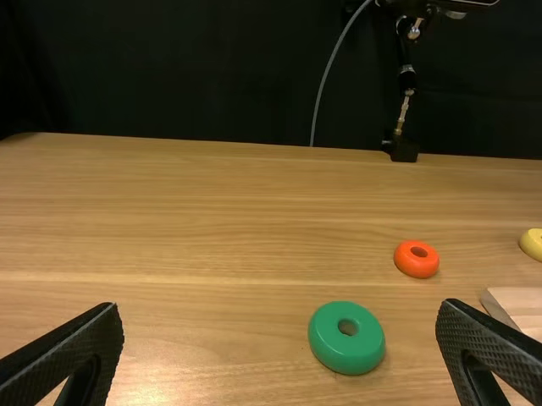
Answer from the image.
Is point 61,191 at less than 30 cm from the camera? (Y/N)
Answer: N
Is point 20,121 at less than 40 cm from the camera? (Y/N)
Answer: N
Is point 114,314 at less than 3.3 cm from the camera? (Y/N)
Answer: N
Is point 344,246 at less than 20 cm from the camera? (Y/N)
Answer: N
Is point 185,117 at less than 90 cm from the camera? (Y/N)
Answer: Y
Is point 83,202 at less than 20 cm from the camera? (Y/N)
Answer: N
